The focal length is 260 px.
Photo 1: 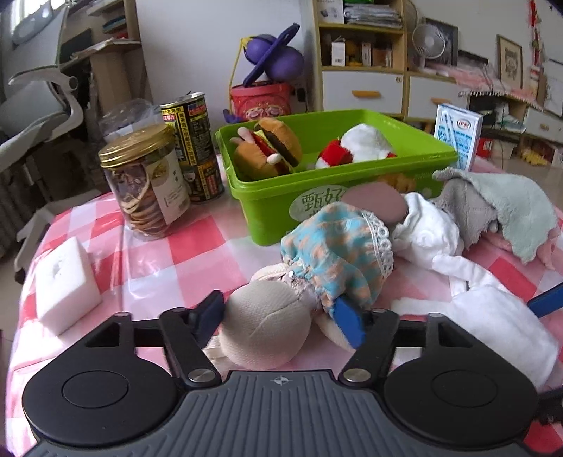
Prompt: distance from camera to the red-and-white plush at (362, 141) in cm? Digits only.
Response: 27.1

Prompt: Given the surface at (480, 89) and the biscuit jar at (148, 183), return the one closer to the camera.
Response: biscuit jar at (148, 183)

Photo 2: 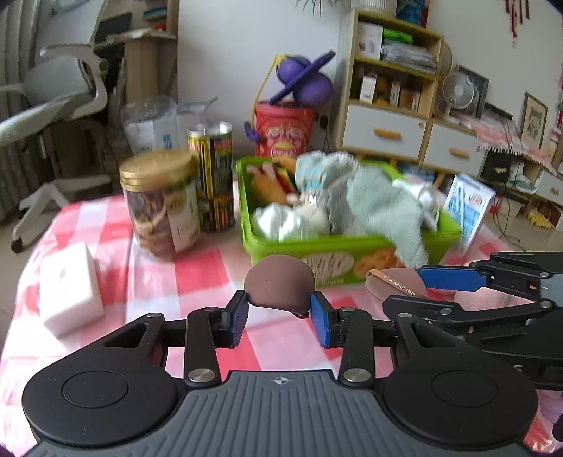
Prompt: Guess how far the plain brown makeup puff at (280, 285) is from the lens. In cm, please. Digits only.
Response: 15.3

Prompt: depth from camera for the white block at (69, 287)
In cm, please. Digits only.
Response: 19.6

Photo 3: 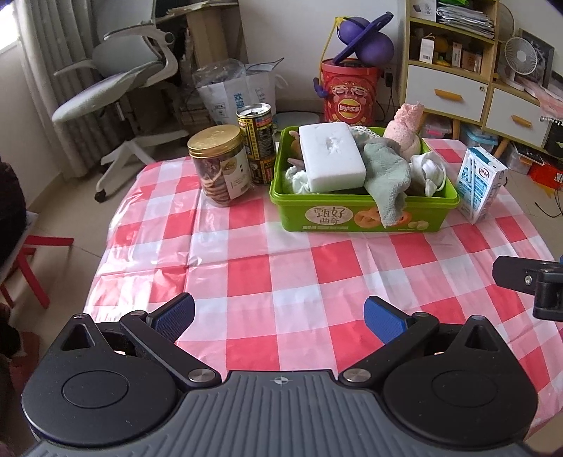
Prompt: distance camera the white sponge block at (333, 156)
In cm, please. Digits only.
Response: 30.9

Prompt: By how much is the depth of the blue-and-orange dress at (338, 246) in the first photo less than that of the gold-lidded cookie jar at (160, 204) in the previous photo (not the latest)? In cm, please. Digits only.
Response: 8.8

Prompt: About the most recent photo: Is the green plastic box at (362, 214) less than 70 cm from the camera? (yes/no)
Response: yes

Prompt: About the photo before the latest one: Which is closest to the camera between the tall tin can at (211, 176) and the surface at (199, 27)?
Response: tall tin can at (211, 176)

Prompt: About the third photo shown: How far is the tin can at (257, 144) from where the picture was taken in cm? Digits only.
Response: 38.6

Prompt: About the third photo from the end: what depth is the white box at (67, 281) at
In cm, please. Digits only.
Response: 18.3

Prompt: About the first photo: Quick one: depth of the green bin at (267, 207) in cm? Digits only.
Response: 21.6

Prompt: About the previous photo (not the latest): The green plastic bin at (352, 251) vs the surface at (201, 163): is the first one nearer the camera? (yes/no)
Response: yes

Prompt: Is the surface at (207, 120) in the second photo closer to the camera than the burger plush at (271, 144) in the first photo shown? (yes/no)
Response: no

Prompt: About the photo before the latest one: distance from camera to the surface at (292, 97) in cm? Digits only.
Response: 103.7

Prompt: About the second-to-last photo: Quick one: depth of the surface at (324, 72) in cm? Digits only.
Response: 104.3

